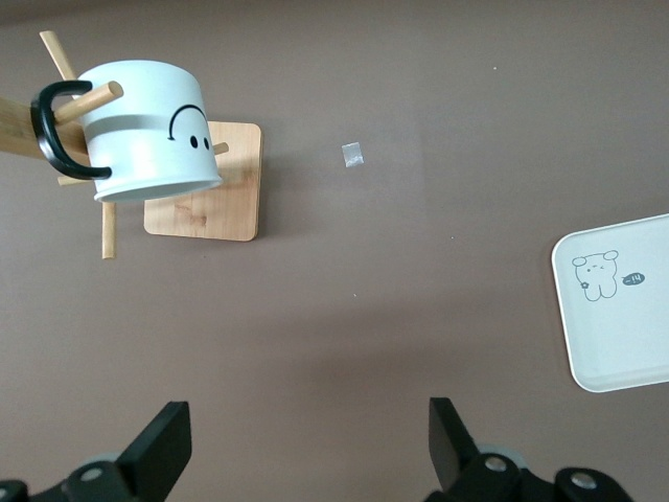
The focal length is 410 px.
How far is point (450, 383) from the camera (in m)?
0.56
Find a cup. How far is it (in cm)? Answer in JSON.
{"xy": [150, 138], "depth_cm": 25.8}
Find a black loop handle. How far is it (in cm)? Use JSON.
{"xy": [49, 143], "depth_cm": 23.1}
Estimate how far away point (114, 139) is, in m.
0.26
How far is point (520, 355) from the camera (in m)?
0.55
